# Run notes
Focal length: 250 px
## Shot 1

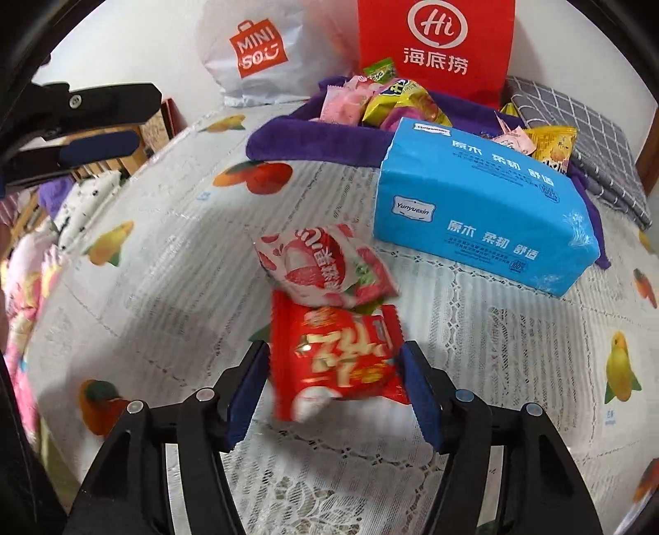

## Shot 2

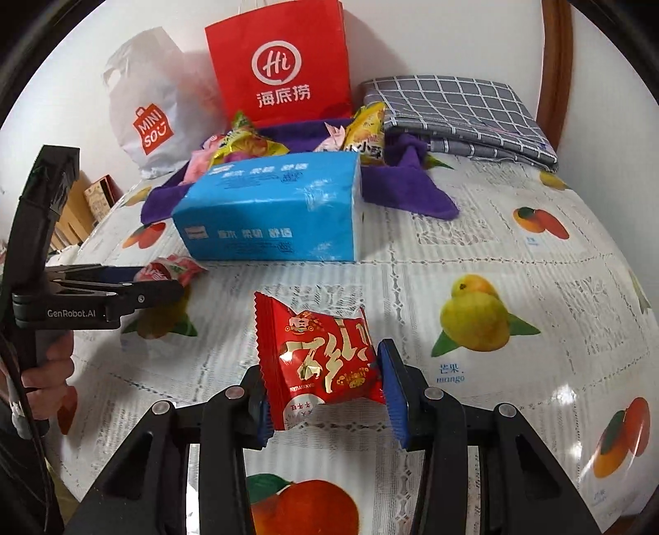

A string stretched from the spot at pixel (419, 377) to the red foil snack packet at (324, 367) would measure 36 mm.
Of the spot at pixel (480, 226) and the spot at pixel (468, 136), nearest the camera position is the spot at pixel (480, 226).
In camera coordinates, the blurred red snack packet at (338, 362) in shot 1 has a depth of 99 mm.
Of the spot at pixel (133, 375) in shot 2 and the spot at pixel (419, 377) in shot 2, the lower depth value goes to the spot at pixel (419, 377) in shot 2.
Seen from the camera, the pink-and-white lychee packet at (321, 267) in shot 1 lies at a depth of 132 mm.
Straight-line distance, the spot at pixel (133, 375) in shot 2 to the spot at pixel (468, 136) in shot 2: 463 mm.
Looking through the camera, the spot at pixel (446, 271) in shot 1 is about 152 mm away.
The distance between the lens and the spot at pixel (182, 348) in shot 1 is 129 mm.
